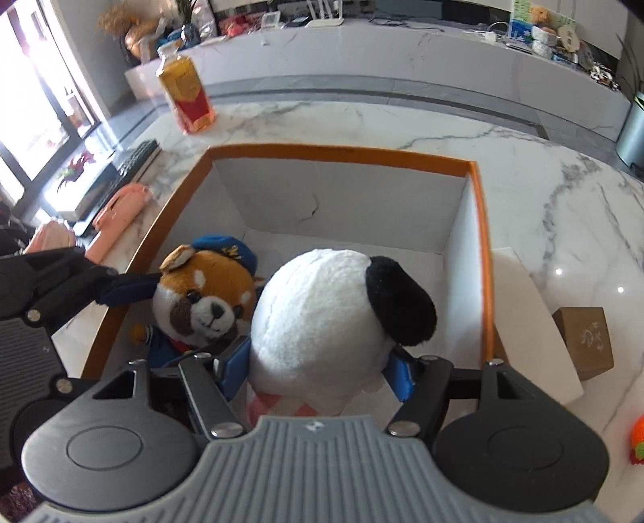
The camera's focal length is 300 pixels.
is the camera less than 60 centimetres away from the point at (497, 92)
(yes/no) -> No
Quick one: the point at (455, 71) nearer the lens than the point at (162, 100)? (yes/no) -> Yes
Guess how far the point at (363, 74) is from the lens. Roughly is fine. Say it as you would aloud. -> One hundred thirty-seven centimetres
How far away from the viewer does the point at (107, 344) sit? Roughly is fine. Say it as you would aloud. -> Fifteen centimetres
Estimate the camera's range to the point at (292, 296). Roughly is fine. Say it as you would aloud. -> Twelve centimetres
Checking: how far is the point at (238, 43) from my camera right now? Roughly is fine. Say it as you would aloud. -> One hundred thirty-six centimetres
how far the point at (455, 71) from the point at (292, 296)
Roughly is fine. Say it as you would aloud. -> One hundred sixty-three centimetres
